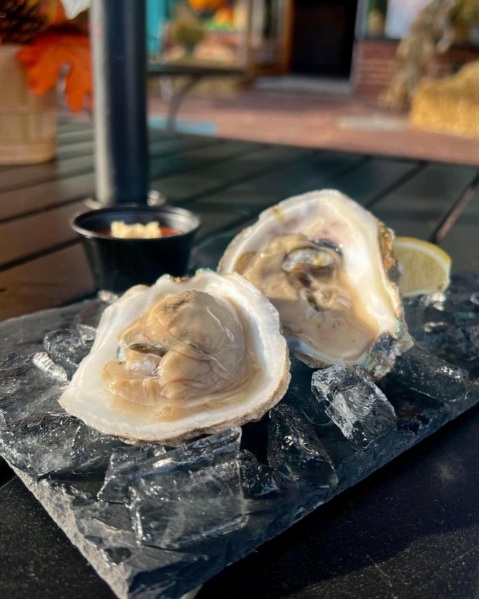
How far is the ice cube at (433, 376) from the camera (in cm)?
21.0
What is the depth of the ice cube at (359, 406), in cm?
18.1
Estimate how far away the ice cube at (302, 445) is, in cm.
16.7
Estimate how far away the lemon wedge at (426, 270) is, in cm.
26.7
